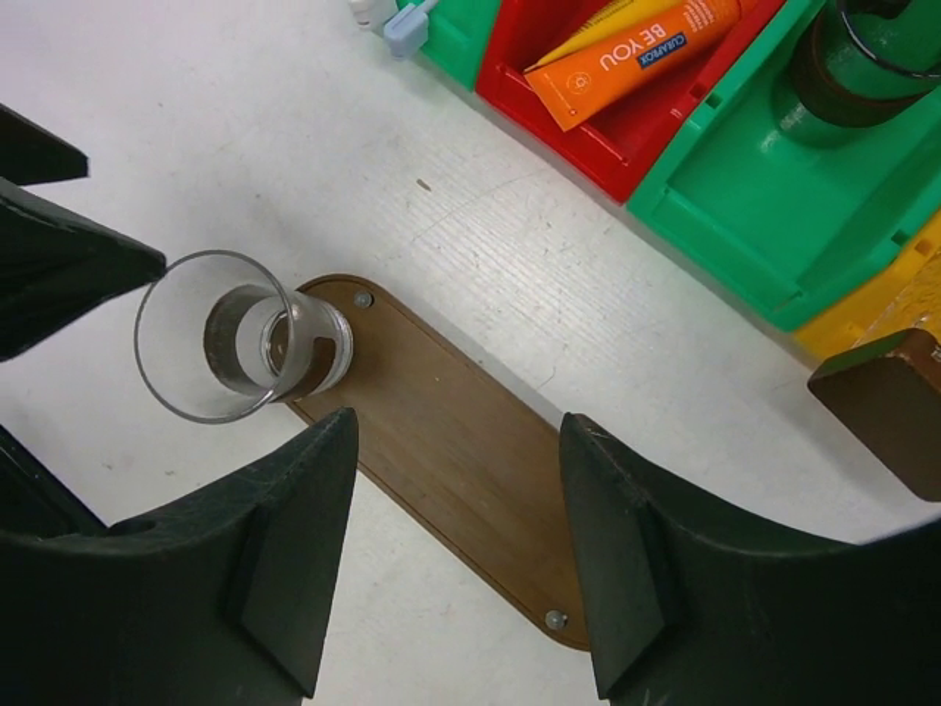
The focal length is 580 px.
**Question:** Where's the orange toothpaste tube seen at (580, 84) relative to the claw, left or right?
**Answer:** right

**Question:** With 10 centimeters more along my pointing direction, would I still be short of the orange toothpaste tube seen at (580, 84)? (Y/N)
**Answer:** Y

